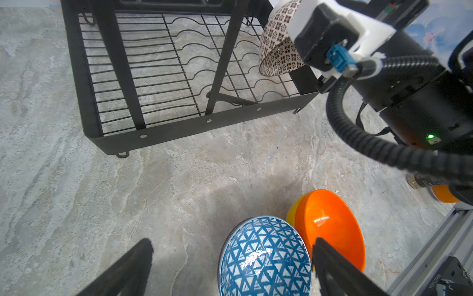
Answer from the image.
**Question:** State the lateral offset of the dish rack at pixel <204, 125> with respect to the gripper tips. Report lengths in cm. Return JSON. Positive means right.
**Answer:** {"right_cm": -4.3}

**Question:** Distance from the jaw tips to the dish rack at pixel <204, 125> along the approach axis in cm? Return JSON.
**Answer:** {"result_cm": 19.9}

